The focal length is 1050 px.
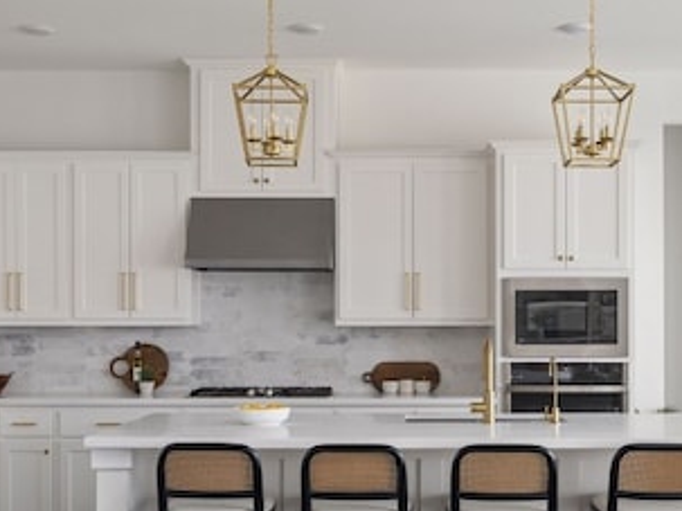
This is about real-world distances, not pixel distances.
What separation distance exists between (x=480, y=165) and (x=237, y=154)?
1.51 m

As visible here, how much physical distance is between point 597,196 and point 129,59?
301cm

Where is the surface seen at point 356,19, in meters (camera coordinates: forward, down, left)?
(5.72, -1.26, -0.09)

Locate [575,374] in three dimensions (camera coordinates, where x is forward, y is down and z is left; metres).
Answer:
(6.23, 0.72, -1.42)

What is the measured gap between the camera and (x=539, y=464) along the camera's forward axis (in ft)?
12.6

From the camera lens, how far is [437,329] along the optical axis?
6831 millimetres

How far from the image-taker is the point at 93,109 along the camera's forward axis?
277 inches

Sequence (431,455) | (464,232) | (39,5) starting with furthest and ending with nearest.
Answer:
(464,232)
(39,5)
(431,455)

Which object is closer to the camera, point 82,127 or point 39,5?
point 39,5

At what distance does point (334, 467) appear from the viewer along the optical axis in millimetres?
3910

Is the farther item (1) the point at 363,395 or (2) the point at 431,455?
(1) the point at 363,395

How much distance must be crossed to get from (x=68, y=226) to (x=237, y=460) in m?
3.22

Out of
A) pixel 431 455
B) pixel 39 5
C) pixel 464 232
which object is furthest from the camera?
pixel 464 232

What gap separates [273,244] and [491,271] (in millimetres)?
1361

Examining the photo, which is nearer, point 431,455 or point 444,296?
point 431,455

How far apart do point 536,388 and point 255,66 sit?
8.62 ft

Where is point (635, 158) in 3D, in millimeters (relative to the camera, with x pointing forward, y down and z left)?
(6616, -614, -1879)

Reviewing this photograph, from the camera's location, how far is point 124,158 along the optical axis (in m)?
6.68

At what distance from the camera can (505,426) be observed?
443cm

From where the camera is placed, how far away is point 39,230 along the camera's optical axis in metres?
6.71

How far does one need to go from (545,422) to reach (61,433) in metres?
3.19

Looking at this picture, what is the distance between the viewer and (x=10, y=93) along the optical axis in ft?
23.1

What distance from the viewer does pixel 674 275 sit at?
778 centimetres
